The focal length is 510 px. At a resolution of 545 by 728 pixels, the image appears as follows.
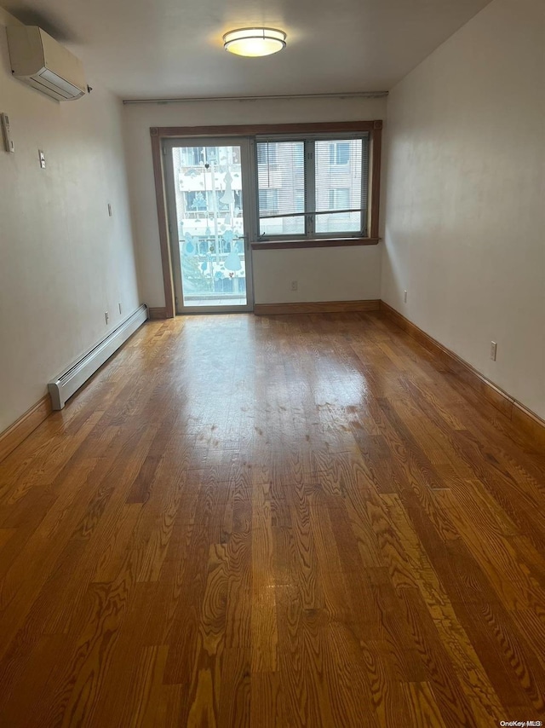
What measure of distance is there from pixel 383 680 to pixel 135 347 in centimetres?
400

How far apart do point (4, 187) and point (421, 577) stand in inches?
111

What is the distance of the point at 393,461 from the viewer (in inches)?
99.1

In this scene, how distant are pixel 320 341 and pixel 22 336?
2709mm

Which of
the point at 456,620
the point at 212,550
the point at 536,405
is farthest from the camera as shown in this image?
the point at 536,405

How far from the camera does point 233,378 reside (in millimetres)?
3889

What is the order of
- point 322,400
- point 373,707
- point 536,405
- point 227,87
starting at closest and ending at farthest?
point 373,707, point 536,405, point 322,400, point 227,87

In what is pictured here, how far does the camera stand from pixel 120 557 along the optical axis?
1866mm

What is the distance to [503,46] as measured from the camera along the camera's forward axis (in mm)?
2877

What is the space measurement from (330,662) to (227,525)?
0.74 metres

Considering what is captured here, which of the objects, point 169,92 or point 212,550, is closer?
point 212,550

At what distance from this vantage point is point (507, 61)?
2.83m

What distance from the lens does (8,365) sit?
2783 millimetres

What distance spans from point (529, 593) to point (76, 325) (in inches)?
132

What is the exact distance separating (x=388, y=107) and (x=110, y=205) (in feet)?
10.3

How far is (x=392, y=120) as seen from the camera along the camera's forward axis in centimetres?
538

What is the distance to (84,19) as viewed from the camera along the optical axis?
3.12m

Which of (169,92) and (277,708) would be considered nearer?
(277,708)

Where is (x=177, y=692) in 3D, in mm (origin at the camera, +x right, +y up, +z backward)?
(-250, -863, -1337)

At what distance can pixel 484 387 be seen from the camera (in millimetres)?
3299

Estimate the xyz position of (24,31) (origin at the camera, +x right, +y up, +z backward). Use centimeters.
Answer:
(-141, 189, -289)

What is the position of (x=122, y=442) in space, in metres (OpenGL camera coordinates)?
(-0.84, -0.44, -2.84)

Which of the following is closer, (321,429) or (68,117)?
(321,429)
